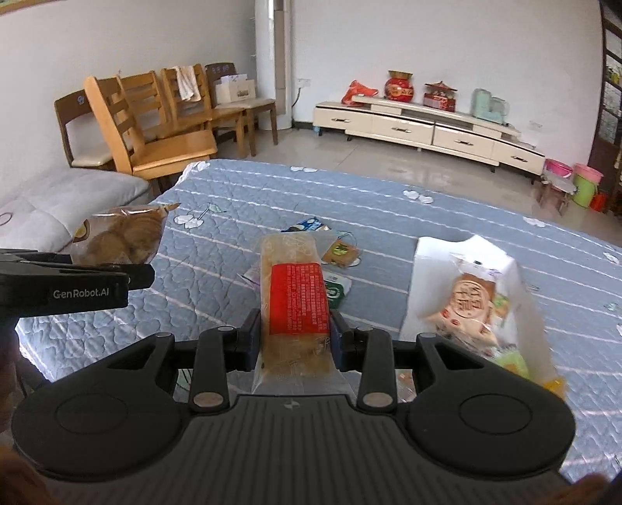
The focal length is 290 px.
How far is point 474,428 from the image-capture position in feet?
0.14

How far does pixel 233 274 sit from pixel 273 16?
2833 mm

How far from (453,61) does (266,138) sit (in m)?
1.92

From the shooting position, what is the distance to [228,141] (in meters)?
2.49

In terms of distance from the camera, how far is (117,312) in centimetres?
32.5

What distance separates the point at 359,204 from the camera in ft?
1.79

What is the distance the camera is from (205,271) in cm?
39.4

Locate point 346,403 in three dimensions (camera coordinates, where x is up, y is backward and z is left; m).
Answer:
(-0.033, -0.056, -0.009)

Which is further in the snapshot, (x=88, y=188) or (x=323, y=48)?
(x=323, y=48)

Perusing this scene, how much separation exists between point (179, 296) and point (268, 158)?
199.5 cm

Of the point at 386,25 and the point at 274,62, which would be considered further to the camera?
the point at 274,62

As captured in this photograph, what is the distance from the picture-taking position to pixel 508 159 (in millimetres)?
2008

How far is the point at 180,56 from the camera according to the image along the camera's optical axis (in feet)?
5.85

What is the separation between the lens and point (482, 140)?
6.684 ft

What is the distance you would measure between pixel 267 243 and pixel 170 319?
230mm

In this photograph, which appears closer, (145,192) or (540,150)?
(145,192)

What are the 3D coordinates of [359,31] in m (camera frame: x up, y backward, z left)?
(2.064, -2.110, -0.521)

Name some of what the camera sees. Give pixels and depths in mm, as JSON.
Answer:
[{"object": "red label", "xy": [297, 299], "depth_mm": 131}, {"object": "white box", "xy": [432, 280], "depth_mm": 365}, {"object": "brown snack", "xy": [342, 253], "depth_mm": 422}]
